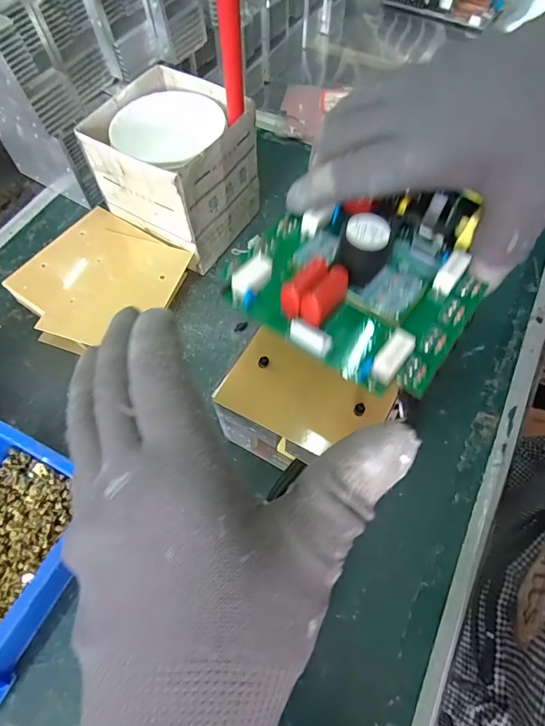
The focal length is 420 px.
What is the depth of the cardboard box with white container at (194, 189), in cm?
37.5
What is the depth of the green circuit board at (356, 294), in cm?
20.7
